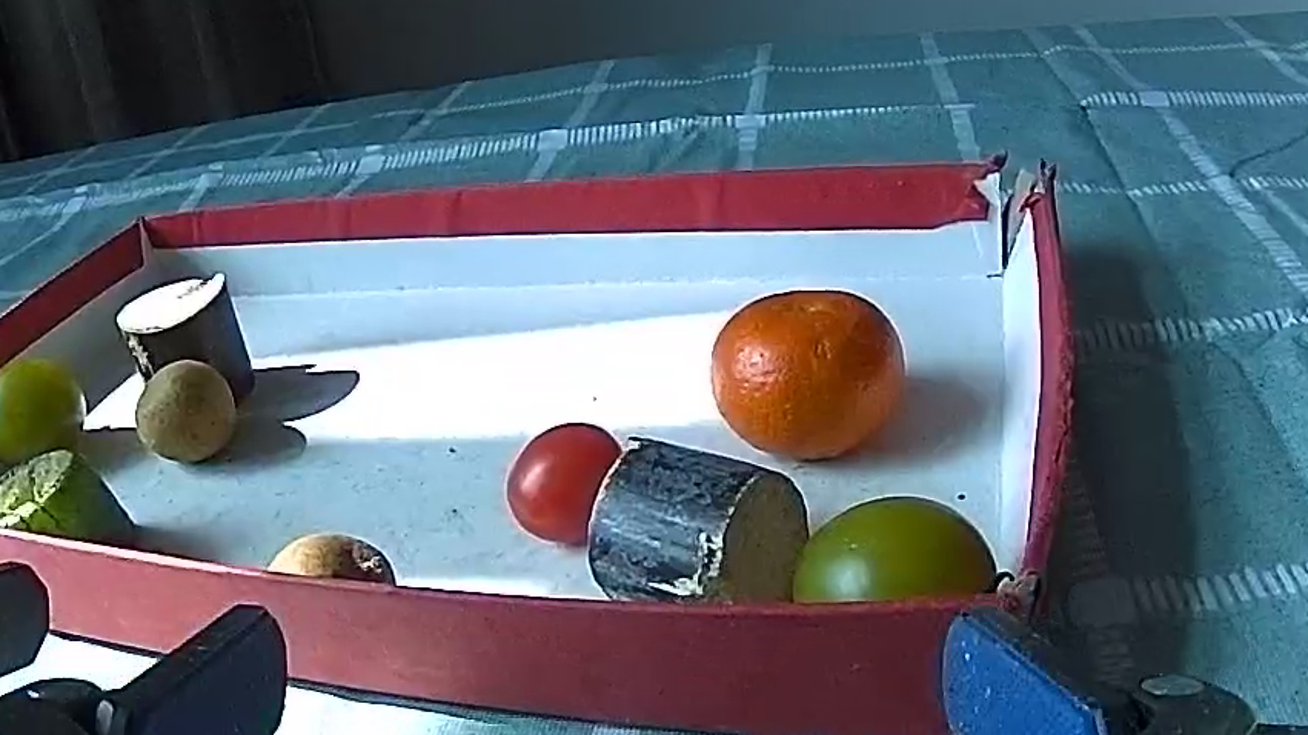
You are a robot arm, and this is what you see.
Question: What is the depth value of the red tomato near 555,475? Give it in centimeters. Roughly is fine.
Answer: 25 centimeters, roughly.

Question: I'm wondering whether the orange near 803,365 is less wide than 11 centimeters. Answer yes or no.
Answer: yes

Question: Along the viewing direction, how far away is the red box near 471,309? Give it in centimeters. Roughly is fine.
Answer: I'd estimate 37 centimeters.

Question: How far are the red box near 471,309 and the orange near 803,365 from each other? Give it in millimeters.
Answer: Close to 143 millimeters.

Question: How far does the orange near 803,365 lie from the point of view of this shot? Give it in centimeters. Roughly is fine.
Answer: Approximately 26 centimeters.

